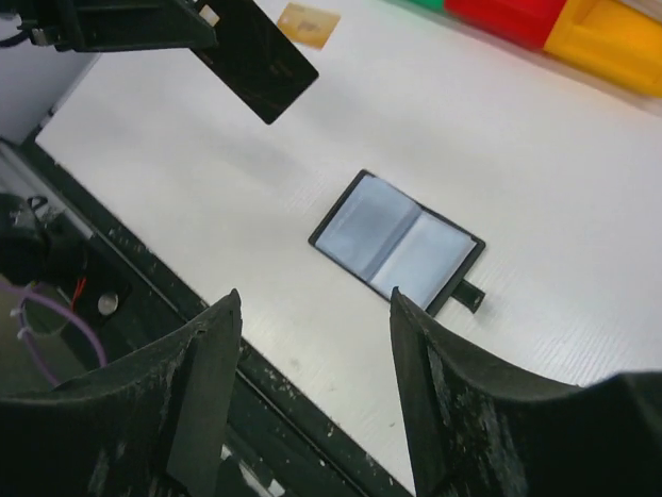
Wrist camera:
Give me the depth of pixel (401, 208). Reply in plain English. That's 43.8cm.
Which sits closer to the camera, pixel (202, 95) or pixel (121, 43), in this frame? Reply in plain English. Pixel (121, 43) is nearer.
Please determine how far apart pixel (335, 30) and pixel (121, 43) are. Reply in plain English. About 33.6cm.
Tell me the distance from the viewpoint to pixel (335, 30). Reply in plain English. Depth: 53.1cm.
